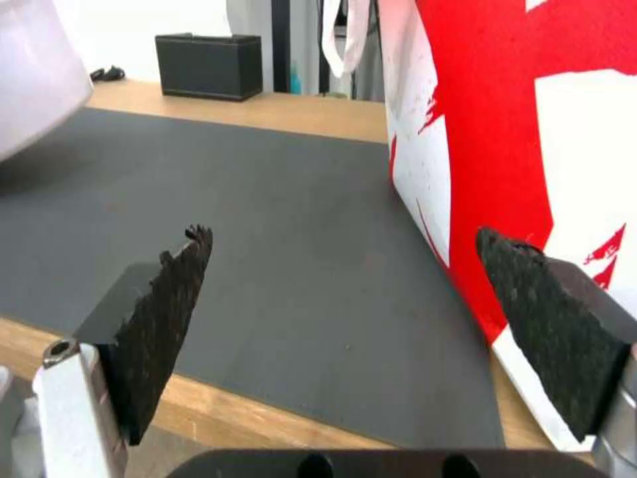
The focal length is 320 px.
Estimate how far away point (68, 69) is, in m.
0.360
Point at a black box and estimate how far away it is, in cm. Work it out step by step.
Position in the image: (200, 67)
Endpoints: (159, 65), (261, 68)
Size in the image = √((261 − 159)² + (68 − 65)²) = 102 px
Real size ≈ 22.8 cm
Distance = focal length × real size / size in the image = 320 × 22.8 / 102 = 71.5 cm
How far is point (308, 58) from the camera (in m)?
1.361
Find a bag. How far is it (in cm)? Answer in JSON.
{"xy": [511, 95], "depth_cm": 14.5}
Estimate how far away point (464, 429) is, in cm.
18.0
